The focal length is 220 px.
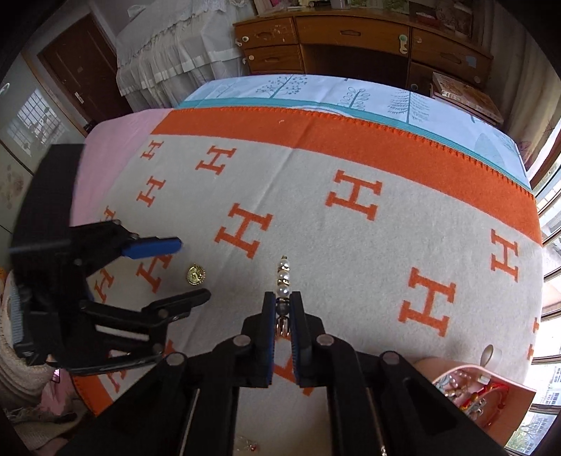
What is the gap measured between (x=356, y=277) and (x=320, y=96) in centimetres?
26.6

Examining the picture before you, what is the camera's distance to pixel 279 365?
136mm

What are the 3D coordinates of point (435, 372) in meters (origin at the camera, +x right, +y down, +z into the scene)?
(0.092, 0.083, 0.080)

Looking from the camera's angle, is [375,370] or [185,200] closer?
[375,370]

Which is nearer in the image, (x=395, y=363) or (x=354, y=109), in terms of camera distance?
(x=395, y=363)

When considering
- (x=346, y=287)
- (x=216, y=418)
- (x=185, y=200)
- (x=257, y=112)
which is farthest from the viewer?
(x=257, y=112)

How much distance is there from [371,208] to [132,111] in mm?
2698

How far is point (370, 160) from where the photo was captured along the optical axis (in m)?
0.201

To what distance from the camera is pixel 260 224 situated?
194mm

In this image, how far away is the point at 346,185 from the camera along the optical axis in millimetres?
193

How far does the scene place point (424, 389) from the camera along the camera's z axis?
0.043 m

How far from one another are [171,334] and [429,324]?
0.222 m

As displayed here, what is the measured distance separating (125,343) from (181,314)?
0.053m

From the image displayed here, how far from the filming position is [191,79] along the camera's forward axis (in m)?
1.051

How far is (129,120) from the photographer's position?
0.807 m

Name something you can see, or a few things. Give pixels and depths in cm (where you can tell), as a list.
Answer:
- pearl safety-pin brooch (283,277): 13.1 cm
- pink jewelry box (493,404)
- wooden dresser (351,37)

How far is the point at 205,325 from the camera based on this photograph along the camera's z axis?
0.532ft

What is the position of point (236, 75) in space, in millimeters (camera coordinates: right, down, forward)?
(-262, -919, 1036)
